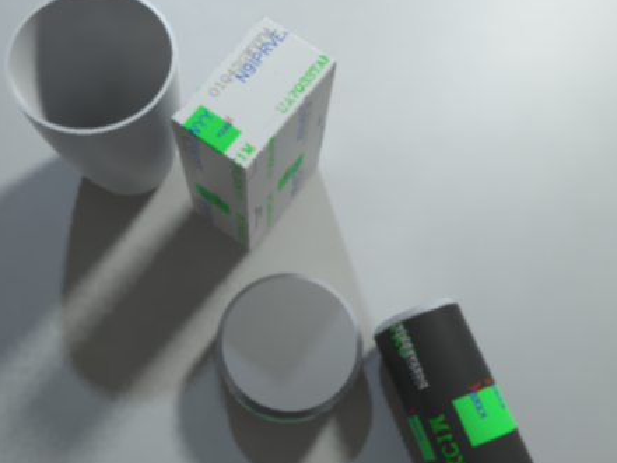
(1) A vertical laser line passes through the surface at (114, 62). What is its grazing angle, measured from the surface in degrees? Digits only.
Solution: 8
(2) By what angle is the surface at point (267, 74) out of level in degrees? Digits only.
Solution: 0
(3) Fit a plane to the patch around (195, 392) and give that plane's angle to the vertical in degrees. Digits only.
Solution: 90
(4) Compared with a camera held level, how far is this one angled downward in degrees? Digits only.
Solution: 69
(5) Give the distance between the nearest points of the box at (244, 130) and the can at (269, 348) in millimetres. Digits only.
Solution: 28
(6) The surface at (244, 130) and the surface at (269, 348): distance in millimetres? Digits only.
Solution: 127
